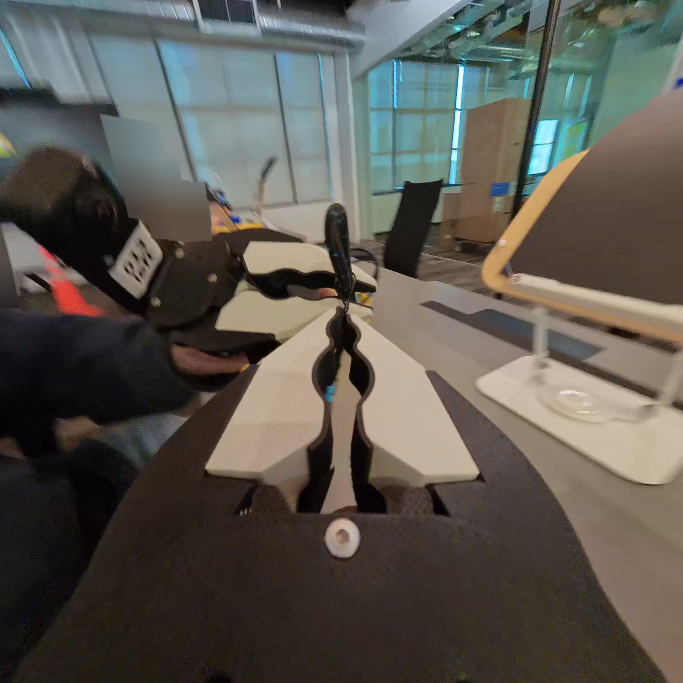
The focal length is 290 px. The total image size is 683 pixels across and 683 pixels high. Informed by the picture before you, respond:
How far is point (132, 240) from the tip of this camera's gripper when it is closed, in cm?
13.3

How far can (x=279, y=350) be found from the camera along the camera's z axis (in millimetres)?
102

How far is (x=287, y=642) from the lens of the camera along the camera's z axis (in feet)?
0.128

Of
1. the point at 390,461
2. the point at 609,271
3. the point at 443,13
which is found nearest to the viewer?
the point at 390,461

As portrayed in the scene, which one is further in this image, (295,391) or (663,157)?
(663,157)

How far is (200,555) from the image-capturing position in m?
0.047

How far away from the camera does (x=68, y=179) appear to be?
4.94 inches

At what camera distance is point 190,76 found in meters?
3.865

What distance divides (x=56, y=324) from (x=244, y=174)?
16.940 ft

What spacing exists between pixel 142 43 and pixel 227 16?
1254mm

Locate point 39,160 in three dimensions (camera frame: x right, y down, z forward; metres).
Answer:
(-0.130, -0.078, 0.123)

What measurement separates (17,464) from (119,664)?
348 mm

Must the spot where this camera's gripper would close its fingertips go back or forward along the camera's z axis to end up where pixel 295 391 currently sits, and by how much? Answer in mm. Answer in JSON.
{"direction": "back", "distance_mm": 67}

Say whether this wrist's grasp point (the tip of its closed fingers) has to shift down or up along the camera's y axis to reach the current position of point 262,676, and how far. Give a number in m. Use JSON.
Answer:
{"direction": "down", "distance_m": 0.058}

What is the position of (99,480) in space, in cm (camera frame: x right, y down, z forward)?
(-27.8, 15.9, 32.9)

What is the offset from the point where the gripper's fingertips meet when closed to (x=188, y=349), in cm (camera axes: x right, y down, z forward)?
(-12.4, 2.1, 7.9)

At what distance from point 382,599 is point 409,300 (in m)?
0.827

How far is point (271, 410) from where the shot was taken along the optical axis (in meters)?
0.079

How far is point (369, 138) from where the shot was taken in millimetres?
4831

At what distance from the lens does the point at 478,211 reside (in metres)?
3.578

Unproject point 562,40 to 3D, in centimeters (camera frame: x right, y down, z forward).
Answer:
(274.4, -373.2, 355.1)

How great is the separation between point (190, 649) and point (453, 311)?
775 millimetres

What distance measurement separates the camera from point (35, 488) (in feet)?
0.770

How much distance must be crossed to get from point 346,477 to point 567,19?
5382 millimetres

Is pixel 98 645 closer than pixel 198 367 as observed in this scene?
Yes

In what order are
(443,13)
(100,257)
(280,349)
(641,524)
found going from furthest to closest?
(443,13), (641,524), (100,257), (280,349)

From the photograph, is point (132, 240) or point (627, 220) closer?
point (132, 240)
